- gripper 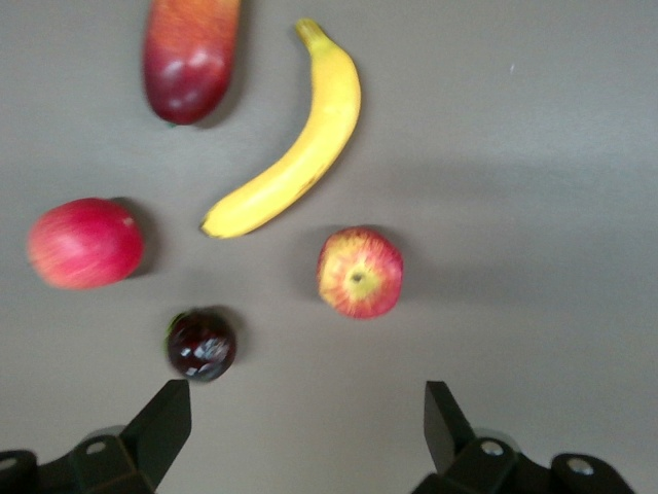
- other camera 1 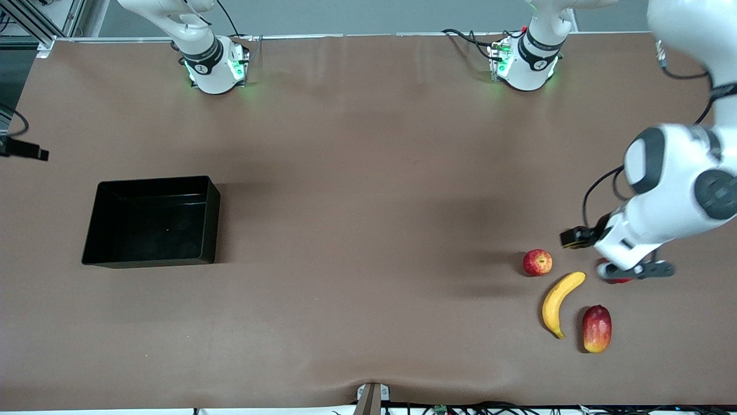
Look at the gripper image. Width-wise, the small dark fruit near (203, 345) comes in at 61 millimeters.
